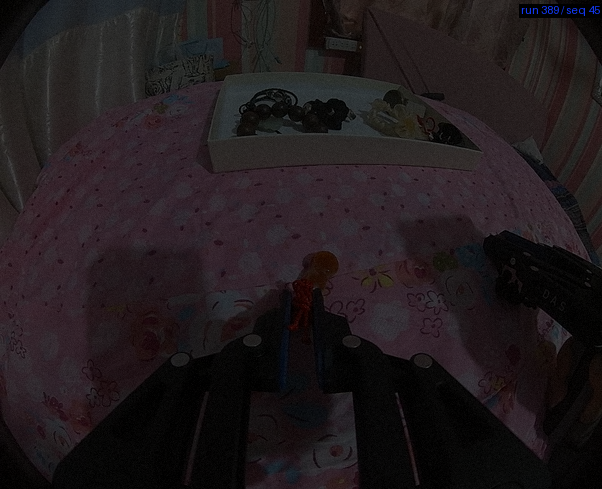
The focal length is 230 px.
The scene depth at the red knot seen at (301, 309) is 10.6cm.
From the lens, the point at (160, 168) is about 19.5cm away.
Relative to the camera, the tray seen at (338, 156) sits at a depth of 20.7cm.
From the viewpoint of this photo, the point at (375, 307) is 13.0cm away.
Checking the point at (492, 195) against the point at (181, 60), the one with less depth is the point at (492, 195).
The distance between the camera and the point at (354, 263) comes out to 14.8cm.
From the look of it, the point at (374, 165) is 22.1cm from the camera.
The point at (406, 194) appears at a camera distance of 19.7cm.
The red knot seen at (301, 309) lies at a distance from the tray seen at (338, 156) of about 15.3cm.
